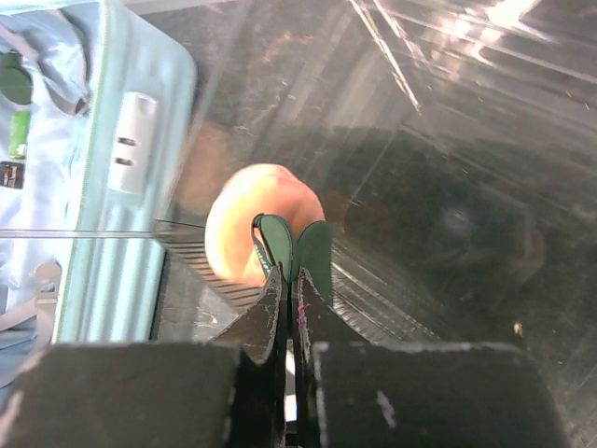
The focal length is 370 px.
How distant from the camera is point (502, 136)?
25.6cm

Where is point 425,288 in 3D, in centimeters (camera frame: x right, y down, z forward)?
(9.8, 4.9, 27.7)

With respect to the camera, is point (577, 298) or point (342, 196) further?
point (342, 196)

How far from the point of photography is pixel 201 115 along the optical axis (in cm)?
38.8

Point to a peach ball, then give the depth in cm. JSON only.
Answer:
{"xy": [243, 225], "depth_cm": 17.9}

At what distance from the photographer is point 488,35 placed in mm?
262

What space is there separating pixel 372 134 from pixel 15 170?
0.493 m

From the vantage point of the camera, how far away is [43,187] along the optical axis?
1.605 ft

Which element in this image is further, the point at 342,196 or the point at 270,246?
the point at 342,196

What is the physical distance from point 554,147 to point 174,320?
37.7 centimetres

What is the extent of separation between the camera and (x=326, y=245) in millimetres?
169

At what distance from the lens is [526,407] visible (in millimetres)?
30

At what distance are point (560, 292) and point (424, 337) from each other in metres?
0.095

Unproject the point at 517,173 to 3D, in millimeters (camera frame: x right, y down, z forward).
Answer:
(153, -36, 251)

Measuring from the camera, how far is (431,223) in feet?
0.908

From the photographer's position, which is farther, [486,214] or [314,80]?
[314,80]

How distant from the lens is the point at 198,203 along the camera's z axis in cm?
38.7

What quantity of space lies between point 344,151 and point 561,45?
0.163m
